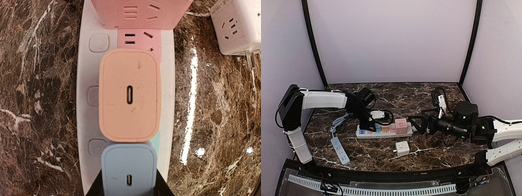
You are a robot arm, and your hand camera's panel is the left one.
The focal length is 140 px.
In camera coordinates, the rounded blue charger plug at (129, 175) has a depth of 0.064 m.
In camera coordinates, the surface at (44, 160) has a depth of 0.140 m.
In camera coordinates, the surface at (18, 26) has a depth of 0.134 m.
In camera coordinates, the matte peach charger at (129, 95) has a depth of 0.061 m.
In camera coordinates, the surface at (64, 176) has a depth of 0.140 m.
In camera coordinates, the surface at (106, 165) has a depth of 0.063 m.
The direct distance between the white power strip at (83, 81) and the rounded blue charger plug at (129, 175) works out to 0.073 m.
